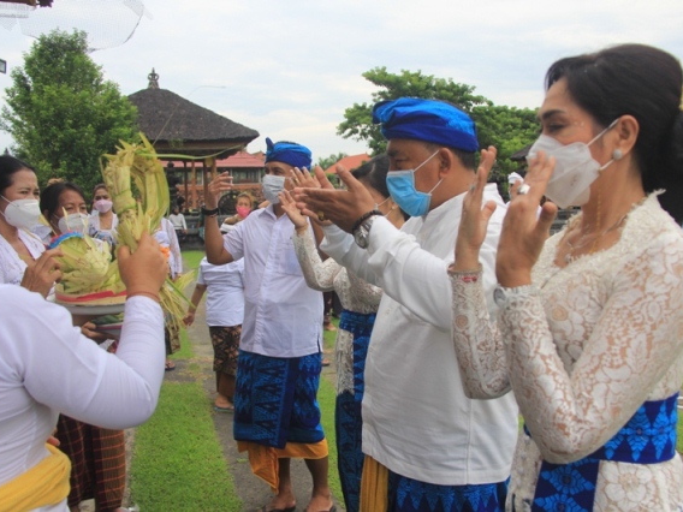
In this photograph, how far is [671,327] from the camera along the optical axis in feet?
4.59

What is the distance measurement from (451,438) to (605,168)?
103 centimetres

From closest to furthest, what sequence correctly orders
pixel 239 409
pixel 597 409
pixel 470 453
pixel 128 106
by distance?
pixel 597 409, pixel 470 453, pixel 239 409, pixel 128 106

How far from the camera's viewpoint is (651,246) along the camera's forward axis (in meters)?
1.45

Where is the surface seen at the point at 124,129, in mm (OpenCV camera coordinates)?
(-5288, -3091, 15964)

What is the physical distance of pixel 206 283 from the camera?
6.52 meters

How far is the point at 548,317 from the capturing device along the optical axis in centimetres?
160

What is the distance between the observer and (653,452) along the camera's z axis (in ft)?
5.00

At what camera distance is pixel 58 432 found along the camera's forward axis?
3436mm

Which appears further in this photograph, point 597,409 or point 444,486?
point 444,486

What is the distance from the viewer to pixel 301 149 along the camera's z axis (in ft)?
13.7

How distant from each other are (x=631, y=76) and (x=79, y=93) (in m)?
17.5

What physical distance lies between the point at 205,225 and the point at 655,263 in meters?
3.17

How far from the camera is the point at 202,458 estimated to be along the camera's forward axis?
4795mm

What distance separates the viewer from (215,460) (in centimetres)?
475

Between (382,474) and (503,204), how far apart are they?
3.52ft

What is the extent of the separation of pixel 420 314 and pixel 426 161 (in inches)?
24.7

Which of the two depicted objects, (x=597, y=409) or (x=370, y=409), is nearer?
(x=597, y=409)

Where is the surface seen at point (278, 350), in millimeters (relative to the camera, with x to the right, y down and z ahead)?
(-378, 566, 3918)

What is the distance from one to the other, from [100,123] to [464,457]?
16921mm

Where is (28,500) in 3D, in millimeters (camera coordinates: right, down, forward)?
(-724, 565, 1516)

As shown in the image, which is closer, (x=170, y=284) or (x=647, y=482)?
(x=647, y=482)

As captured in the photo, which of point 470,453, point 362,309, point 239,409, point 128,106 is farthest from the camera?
point 128,106
